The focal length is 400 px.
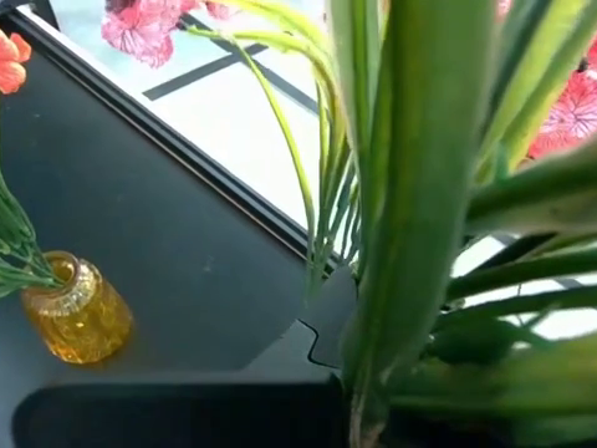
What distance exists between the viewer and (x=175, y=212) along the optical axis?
0.464m

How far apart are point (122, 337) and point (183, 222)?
14.0 cm

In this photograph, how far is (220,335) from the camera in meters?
0.390

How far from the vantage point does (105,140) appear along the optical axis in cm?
50.9

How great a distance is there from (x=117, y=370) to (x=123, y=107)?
1.086 ft

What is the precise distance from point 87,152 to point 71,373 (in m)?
0.259

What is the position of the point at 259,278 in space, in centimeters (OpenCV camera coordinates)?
(-4.0, 5.7, 43.1)

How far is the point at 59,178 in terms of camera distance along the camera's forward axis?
1.534ft

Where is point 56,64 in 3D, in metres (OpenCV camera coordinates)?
(-0.331, -0.220, 0.572)

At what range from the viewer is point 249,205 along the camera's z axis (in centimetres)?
47.0

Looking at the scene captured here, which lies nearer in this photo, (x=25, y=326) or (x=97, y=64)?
(x=25, y=326)

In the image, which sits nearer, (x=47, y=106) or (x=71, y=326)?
(x=71, y=326)

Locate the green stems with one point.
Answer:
(411, 224)

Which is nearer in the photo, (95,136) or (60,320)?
(60,320)

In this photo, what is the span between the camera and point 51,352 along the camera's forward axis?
363 mm

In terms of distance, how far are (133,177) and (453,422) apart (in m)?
0.489

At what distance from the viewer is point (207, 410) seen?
35mm

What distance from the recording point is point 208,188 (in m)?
0.490
